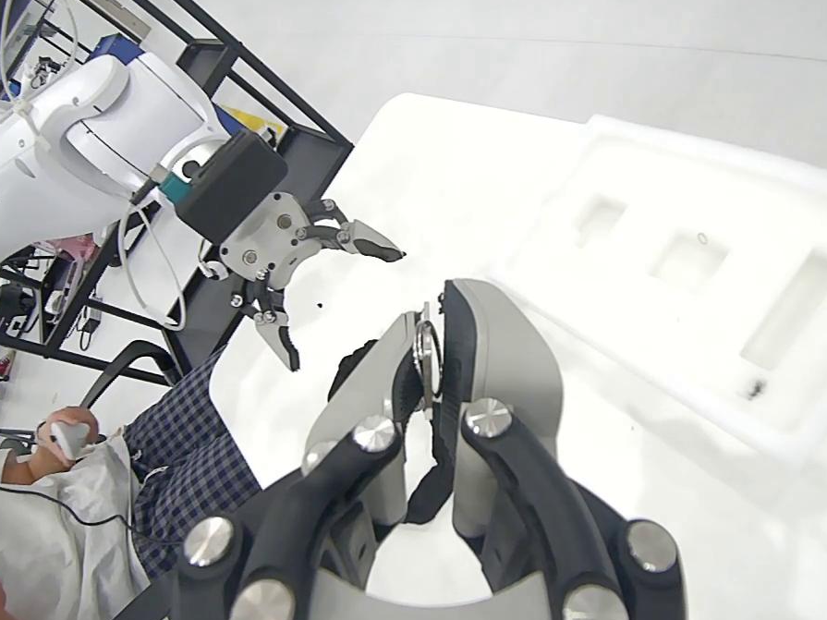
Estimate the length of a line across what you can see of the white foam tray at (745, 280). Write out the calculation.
True size ~ 21.0 cm
Opposite edges: (645, 377), (782, 158)
Size in the image = sqrt((782 - 645)**2 + (377 - 158)**2) = 258 px
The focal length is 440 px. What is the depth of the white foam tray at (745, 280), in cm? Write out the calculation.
Depth = focal length * true size / size in the image = 440 * 21.0 / 258 = 35.8 cm
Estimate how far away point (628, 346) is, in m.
0.364
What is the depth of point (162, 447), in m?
0.819
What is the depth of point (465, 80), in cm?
160.7
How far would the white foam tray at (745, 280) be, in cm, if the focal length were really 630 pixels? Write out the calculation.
Depth = focal length * true size / size in the image = 630 * 21.0 / 258 = 51.3 cm
